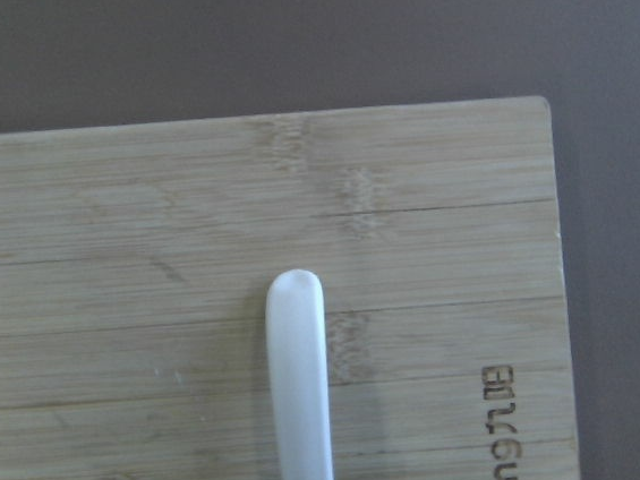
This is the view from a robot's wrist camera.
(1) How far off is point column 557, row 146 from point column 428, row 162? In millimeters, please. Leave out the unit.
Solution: 48
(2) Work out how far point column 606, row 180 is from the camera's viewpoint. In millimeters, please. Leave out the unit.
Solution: 176
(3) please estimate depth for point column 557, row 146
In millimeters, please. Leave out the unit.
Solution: 176
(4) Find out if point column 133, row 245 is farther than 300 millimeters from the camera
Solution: No
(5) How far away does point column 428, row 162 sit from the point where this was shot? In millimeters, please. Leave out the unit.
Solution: 164
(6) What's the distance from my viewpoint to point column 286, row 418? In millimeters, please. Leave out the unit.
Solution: 150
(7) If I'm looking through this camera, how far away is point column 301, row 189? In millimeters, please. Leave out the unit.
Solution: 163
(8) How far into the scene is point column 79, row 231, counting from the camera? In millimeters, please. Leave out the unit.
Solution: 162
